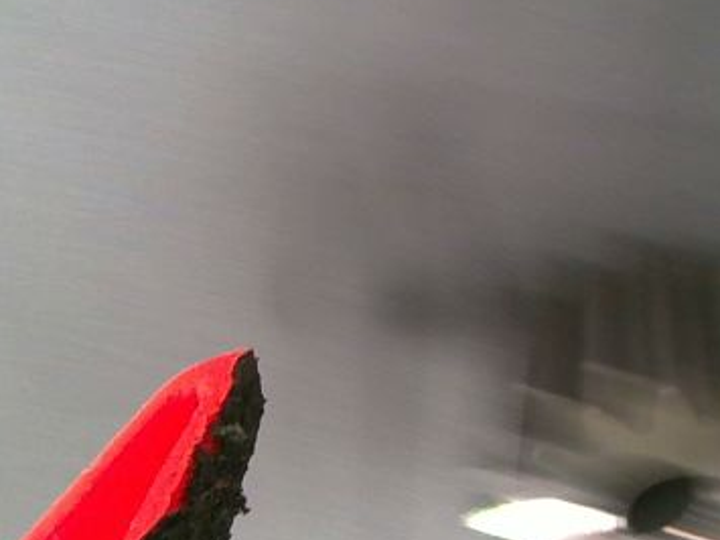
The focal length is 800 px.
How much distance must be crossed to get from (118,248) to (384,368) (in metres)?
0.043

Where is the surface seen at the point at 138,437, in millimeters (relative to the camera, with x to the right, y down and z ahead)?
(-21, 16, 83)

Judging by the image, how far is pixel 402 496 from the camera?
0.466 feet

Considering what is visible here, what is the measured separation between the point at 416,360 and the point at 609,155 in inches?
1.75

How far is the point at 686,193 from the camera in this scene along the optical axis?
0.307ft

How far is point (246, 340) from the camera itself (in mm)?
127

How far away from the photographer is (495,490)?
135mm

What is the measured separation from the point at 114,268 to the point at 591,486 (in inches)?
2.95

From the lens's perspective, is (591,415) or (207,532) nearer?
(207,532)

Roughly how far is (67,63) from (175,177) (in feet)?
0.063

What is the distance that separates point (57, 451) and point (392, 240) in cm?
8.2

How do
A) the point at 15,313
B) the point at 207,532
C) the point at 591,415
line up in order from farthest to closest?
1. the point at 15,313
2. the point at 591,415
3. the point at 207,532

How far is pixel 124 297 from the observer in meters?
0.127

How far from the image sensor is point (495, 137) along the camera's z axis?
0.095 meters

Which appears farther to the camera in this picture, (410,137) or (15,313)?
(15,313)

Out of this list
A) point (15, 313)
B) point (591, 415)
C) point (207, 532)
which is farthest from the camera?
point (15, 313)

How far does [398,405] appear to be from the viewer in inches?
5.03

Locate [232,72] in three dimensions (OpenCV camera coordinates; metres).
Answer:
(-0.015, -0.024, 0.099)

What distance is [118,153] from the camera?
111 millimetres

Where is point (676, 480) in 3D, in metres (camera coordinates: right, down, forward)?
(0.041, 0.027, 0.099)

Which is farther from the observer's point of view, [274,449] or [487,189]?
[274,449]

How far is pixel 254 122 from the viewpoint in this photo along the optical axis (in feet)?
0.337
